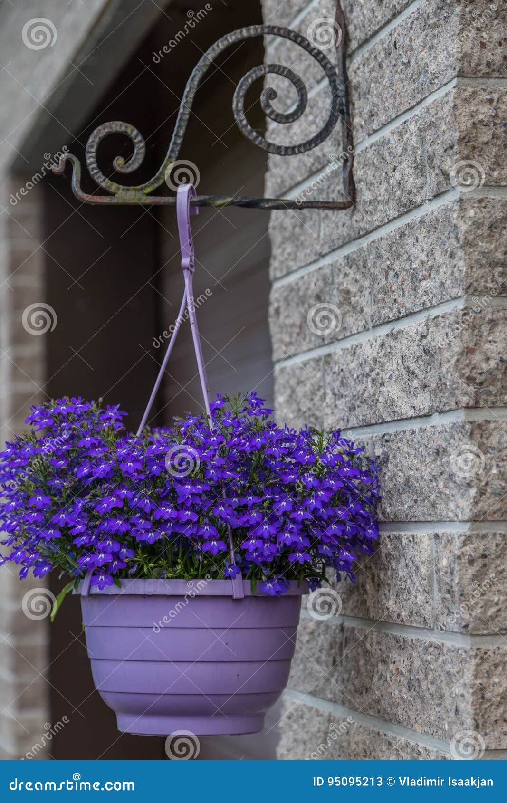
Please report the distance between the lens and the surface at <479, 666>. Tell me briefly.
The surface at <479, 666> is at a depth of 137.4 centimetres.
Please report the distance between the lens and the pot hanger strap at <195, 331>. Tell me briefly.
The pot hanger strap at <195, 331> is at a depth of 159.1 centimetres.
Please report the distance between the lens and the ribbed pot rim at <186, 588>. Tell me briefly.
The ribbed pot rim at <186, 588> is at a depth of 147.5 centimetres.
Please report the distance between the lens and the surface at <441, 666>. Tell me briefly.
The surface at <441, 666> is at a depth of 142.5 centimetres.
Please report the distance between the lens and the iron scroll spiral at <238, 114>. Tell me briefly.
The iron scroll spiral at <238, 114> is at a depth of 158.9 centimetres.
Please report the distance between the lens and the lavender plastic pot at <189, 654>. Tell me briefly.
The lavender plastic pot at <189, 654> is at a depth of 148.6 centimetres.
